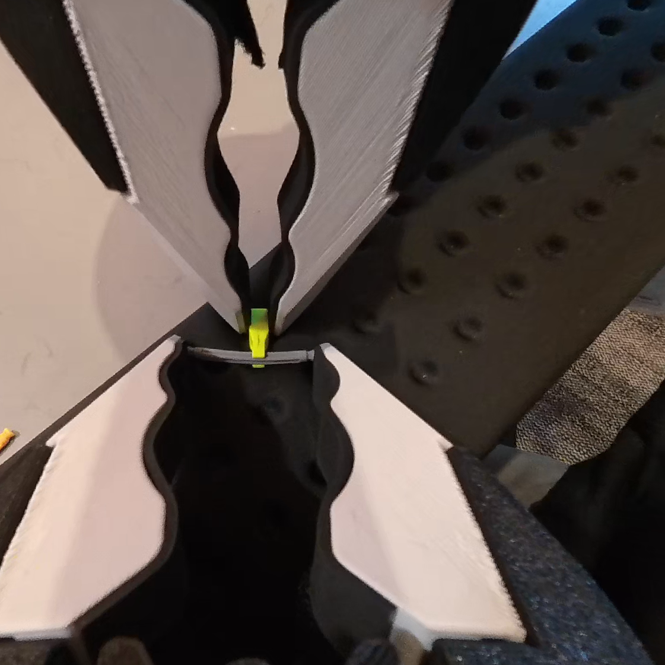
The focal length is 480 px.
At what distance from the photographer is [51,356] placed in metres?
0.164

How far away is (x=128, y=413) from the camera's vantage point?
9.4cm

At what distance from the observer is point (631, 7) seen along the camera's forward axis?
25.1cm

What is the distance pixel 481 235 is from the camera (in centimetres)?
18.0

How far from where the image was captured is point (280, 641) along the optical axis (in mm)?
113

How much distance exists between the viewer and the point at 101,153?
3.82 inches

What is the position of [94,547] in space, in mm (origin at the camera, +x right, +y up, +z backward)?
(-36, -32, -64)

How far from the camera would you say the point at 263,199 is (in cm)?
20.8

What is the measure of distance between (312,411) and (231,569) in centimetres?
5.1

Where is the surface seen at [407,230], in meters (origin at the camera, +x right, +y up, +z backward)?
(0.024, 0.034, -0.179)

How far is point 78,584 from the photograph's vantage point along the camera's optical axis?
0.058m

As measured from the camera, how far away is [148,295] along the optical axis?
18.0cm

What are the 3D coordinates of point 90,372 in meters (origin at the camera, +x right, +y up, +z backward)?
(-0.090, -0.015, -0.163)
